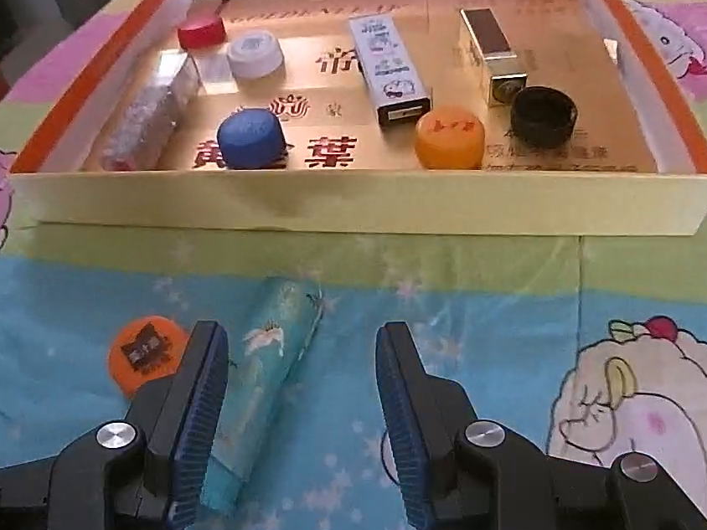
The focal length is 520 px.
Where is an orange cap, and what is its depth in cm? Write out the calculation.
Position in the image: (450, 141)
Endpoints: (415, 137), (485, 137)
Apparent span = 485 − 415 = 70 px
Real span ≈ 2.9 cm
Distance = focal length × real span / apparent span = 520 × 2.9 / 70 = 21.5 cm
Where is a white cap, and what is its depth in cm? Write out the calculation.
Position in the image: (255, 57)
Endpoints: (230, 58), (281, 50)
Apparent span = √((281 − 230)² + (58 − 50)²) = 52 px
Real span ≈ 2.8 cm
Distance = focal length × real span / apparent span = 520 × 2.8 / 52 = 28.0 cm
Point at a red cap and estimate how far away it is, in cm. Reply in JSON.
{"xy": [203, 33], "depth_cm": 30.2}
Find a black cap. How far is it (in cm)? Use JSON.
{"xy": [544, 115], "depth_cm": 20.8}
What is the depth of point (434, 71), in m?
0.248
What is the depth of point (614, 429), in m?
0.125
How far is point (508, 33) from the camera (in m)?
0.264
